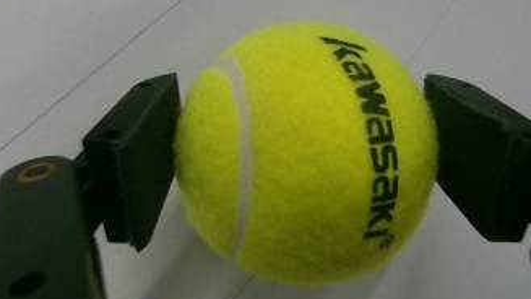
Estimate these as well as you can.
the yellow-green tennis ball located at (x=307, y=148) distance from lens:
3 inches
